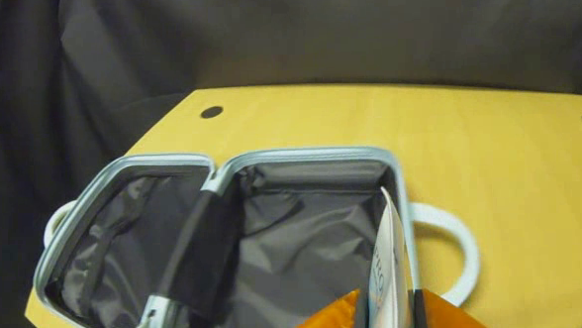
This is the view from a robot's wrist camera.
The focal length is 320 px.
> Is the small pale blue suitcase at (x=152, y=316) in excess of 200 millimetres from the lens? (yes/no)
Yes
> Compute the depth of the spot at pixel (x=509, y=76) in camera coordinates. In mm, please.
563 millimetres
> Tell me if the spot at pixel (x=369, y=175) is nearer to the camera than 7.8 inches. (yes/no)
No
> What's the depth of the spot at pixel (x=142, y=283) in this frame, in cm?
33.0 centimetres
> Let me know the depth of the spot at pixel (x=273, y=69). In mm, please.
698 millimetres
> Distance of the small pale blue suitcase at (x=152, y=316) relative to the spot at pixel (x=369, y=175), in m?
0.298 metres
